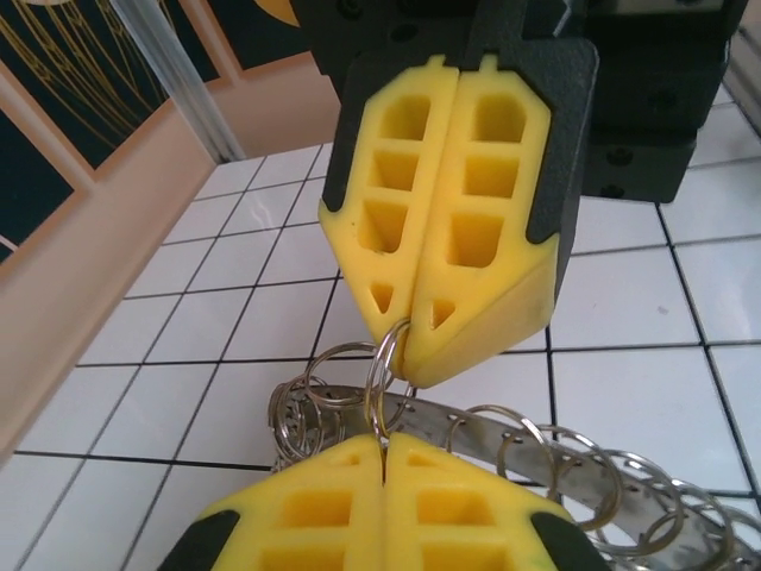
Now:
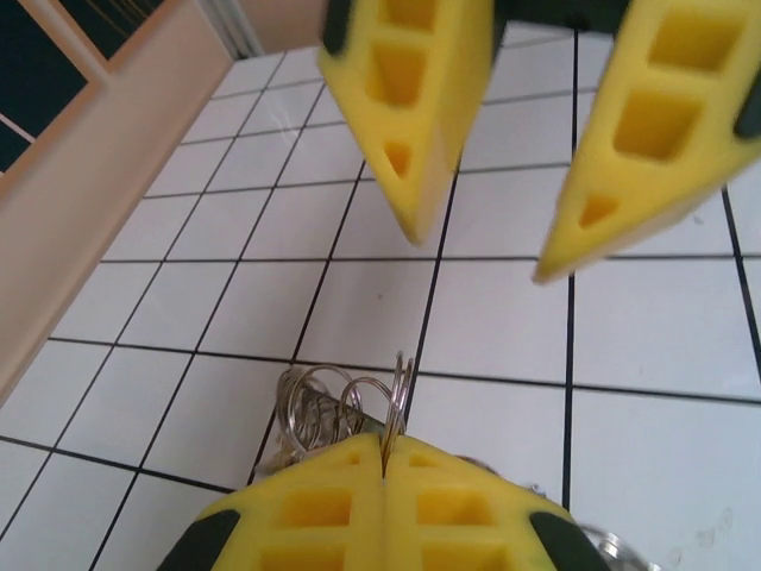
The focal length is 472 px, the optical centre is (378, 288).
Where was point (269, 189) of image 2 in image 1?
[250, 288]
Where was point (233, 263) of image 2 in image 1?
[214, 364]
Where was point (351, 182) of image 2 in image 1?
[331, 280]
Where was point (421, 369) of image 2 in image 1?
hidden
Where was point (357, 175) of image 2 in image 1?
[336, 274]
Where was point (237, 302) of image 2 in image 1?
[218, 406]
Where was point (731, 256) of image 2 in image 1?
[699, 345]
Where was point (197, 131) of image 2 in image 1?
[179, 232]
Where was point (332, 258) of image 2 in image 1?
[314, 356]
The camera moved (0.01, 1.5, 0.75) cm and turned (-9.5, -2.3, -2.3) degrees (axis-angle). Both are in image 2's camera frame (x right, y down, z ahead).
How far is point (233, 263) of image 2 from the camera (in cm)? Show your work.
Same point in image 1: (214, 364)
Lens distortion: small
Corrected for the turn = (214, 364) rotated by (9.5, 2.3, 2.3) degrees = (235, 279)
Parallax in y = 279 - 263 = 16 px
Pixels from centre = 279 - 288 = -9 px
Depth = (focal length * move down - pixels from centre * move ahead) / parallax = (472 * 1.5 - (-9) * 0.75) / 16 = (708 - (-6.75)) / 16 = 714.75 / 16 = 44.7 cm
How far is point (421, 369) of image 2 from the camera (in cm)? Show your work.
Same point in image 1: hidden, so can't triangulate
Depth by eye: about 32.7 cm
